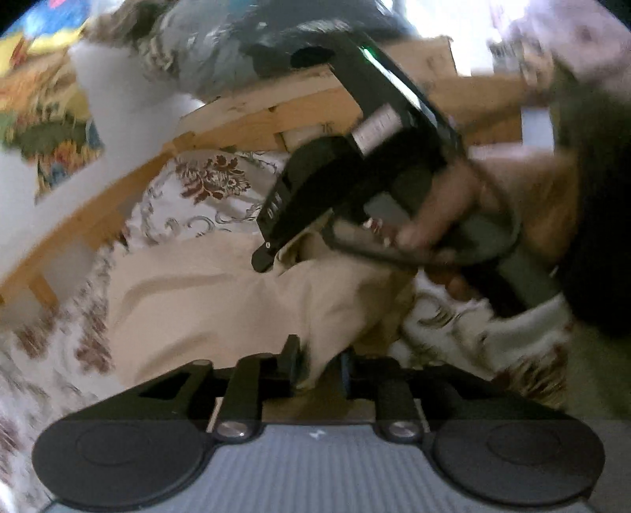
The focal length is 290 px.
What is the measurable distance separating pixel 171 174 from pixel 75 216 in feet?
0.87

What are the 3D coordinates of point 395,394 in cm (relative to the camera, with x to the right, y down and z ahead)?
(2.1, 3.4, 7.5)

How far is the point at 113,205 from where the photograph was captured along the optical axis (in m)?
0.58

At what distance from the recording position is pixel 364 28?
0.31 metres

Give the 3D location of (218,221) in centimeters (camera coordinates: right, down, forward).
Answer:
(-17.5, -8.9, 48.3)

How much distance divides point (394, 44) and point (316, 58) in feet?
0.42

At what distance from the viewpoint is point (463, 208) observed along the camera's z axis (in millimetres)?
131

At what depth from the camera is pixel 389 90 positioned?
127mm

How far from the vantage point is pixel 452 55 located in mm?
308

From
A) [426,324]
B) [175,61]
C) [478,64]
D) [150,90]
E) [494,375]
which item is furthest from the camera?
[150,90]

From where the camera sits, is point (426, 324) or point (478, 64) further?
point (478, 64)

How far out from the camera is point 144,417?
5.7 cm

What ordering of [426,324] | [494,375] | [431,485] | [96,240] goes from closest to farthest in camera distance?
[431,485]
[494,375]
[426,324]
[96,240]

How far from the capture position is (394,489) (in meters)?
0.04

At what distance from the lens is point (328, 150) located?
0.466 ft

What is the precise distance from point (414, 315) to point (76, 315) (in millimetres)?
596

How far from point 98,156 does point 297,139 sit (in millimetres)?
538

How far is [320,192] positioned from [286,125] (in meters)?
0.44

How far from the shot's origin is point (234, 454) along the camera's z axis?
5.0cm

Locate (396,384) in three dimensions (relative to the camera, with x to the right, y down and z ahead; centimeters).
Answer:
(2.3, 3.3, 8.1)

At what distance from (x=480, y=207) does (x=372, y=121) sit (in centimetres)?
7.0

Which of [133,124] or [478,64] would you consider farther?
[133,124]

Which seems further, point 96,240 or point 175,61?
point 96,240
